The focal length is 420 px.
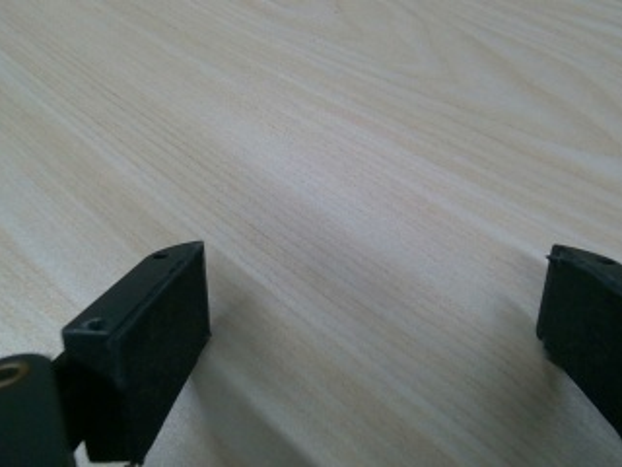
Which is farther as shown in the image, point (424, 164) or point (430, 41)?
point (430, 41)

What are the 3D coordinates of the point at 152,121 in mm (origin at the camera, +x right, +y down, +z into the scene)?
(-50, -36, 137)

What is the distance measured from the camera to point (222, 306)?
0.106 meters

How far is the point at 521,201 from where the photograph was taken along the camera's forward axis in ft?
0.381

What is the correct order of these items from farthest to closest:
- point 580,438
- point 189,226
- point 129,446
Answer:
point 189,226 > point 580,438 > point 129,446

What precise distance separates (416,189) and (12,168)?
0.120 meters

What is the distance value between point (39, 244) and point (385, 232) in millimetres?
93

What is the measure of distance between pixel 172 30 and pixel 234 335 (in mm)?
121

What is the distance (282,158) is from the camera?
0.418 feet

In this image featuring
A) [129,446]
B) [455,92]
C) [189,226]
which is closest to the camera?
[129,446]

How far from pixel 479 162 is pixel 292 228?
5.9 centimetres

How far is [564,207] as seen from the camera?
0.114 m

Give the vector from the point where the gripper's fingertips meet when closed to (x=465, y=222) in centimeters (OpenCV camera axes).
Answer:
(2.8, -0.9, 0.2)

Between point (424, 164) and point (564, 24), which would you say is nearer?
point (424, 164)

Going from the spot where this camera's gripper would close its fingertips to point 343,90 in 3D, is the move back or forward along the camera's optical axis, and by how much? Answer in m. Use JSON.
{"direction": "forward", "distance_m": 0.029}

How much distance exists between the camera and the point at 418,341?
0.324 feet

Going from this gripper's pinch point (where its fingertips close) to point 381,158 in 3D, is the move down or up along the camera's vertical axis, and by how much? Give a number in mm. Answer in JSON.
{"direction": "up", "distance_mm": 29}

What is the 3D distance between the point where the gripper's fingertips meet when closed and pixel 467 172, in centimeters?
4.1

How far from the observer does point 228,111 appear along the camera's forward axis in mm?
138

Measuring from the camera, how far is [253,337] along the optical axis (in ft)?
0.332

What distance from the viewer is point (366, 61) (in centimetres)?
14.7

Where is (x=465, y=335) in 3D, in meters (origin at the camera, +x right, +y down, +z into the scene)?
(0.037, 0.024, 0.099)

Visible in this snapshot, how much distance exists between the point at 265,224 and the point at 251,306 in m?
0.023

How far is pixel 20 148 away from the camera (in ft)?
0.439

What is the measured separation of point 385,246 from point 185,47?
10.6 cm

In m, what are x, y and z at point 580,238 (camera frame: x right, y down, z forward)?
(0.072, 0.001, 0.110)

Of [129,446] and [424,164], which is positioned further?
[424,164]
